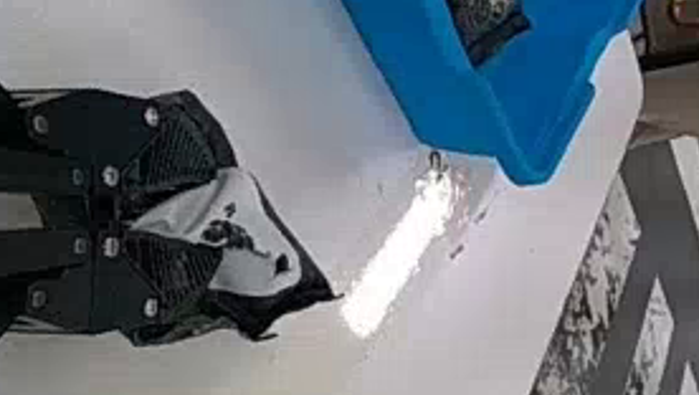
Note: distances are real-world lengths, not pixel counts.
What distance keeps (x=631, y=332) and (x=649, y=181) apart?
0.866m

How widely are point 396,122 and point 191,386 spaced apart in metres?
0.180

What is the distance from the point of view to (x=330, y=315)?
278 millimetres

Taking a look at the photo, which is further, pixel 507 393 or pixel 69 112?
pixel 507 393

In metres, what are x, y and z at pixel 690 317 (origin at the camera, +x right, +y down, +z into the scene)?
(2.116, 0.748, 3.234)

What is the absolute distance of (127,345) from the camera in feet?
0.685

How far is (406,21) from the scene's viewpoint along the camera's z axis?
270mm

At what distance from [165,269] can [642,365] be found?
300.5 cm

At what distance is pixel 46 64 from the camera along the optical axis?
0.198 metres

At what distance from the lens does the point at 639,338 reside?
260.8 centimetres

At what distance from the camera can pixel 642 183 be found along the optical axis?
2791 millimetres

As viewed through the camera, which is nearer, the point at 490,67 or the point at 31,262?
the point at 31,262

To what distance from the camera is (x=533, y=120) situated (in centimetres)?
32.2

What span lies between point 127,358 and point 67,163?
0.103 m

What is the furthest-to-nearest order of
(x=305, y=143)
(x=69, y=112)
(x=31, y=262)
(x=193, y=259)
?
(x=305, y=143), (x=193, y=259), (x=69, y=112), (x=31, y=262)

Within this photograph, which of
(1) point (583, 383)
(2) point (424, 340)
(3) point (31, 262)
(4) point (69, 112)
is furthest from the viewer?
(1) point (583, 383)

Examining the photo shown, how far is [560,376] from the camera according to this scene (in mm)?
2016

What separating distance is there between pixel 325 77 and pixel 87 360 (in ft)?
0.555

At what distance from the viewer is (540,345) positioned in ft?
1.379

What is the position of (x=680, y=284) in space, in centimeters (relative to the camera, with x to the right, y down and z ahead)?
(198.8, 52.5, 314.3)

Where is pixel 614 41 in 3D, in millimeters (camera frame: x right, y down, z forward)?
(294, -174, 591)

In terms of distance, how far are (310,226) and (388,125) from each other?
8.3 cm
